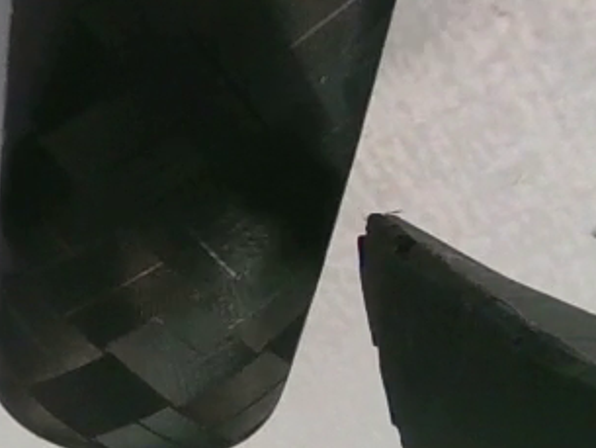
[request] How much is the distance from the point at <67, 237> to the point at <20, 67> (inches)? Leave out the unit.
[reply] 1.2
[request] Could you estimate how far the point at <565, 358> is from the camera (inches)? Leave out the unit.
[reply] 3.6
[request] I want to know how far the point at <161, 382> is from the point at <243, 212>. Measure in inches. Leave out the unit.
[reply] 1.5
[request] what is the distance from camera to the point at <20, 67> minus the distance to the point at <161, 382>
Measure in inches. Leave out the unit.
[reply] -1.0
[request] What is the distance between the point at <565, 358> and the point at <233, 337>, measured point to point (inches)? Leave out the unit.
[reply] 3.0
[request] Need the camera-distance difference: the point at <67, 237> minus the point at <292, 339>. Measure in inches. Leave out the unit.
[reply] -1.0
